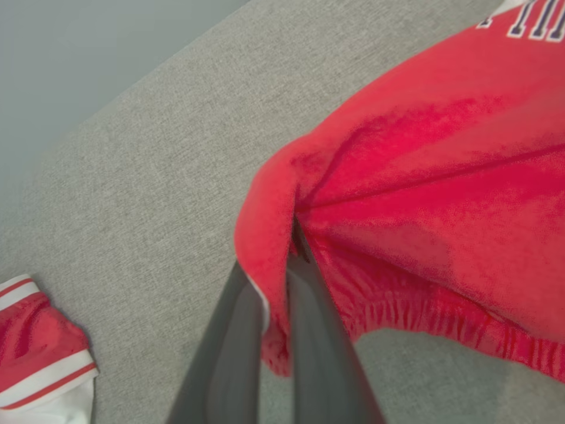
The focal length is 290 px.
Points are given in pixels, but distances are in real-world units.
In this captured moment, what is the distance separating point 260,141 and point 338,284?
0.299 ft

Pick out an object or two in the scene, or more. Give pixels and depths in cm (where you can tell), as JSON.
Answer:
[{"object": "grey cushion", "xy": [137, 206], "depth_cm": 18.2}, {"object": "red garment", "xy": [449, 206]}, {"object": "gathered elastic waistband", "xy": [479, 333], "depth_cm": 12.4}]

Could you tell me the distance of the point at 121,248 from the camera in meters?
0.178

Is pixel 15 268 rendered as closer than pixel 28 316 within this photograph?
No

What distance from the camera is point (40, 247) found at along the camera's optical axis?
19.9cm

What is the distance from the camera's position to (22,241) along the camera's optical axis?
20.7cm

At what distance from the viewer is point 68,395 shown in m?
0.152

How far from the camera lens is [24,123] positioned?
0.414 metres

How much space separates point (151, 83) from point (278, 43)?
0.102 m

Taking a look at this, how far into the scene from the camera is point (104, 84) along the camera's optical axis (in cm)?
38.7

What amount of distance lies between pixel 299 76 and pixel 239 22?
0.078 m

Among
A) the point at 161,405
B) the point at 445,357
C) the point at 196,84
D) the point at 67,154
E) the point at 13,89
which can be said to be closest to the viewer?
the point at 445,357

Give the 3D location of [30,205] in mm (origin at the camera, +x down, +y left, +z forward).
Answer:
(-5, 202, 215)

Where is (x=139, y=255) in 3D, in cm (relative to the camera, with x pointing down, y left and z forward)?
(2.7, 8.8, 17.3)

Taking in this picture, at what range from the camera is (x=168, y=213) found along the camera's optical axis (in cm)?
17.4

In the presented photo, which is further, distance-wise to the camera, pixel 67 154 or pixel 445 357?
pixel 67 154

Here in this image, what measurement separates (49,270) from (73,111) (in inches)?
12.41

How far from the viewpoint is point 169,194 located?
0.581ft
